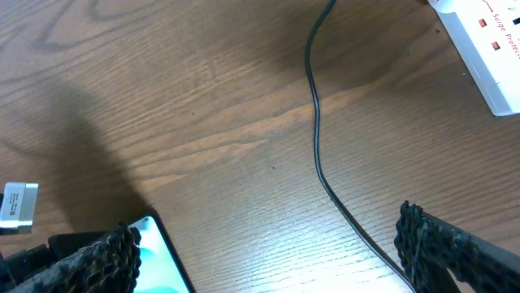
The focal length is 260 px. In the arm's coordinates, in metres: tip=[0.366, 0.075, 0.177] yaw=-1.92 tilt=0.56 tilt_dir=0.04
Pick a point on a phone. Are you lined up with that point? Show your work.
Phone: pixel (163, 277)
Where the gripper would land: (299, 194)
Gap right in the picture ~ -0.156 m
Gap up in the picture ~ -0.100 m
Picture right, in the arm's axes = (cos(yaw), sin(yaw)) = (cos(-1.92), sin(-1.92)) = (-0.342, -0.940)
Picture up, in the arm's axes = (-sin(yaw), cos(yaw)) = (0.940, -0.342)
Move = gap right * picture right + gap up * picture up = -0.156 * (-0.342, -0.940) + (-0.100) * (0.940, -0.342) = (-0.041, 0.181) m
Goal = tip + move = (0.366, 0.075) + (-0.041, 0.181) = (0.325, 0.256) m
Length of the move = sqrt((-0.041)**2 + 0.181**2) = 0.186 m
Lined up (within 0.02 m)? 0.186 >= 0.02, so no
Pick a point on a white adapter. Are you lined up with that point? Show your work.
White adapter: pixel (481, 21)
Where the gripper would land: (299, 194)
Gap right in the picture ~ 0.157 m
Gap up in the picture ~ 0.151 m
Picture right, in the arm's axes = (cos(yaw), sin(yaw)) = (cos(-1.92), sin(-1.92)) = (-0.342, -0.940)
Picture up, in the arm's axes = (-sin(yaw), cos(yaw)) = (0.940, -0.342)
Move = gap right * picture right + gap up * picture up = 0.157 * (-0.342, -0.940) + 0.151 * (0.940, -0.342) = (0.088, -0.199) m
Goal = tip + move = (0.366, 0.075) + (0.088, -0.199) = (0.454, -0.124) m
Length of the move = sqrt(0.088**2 + (-0.199)**2) = 0.218 m
Lined up (within 0.02 m)? 0.218 >= 0.02, so no
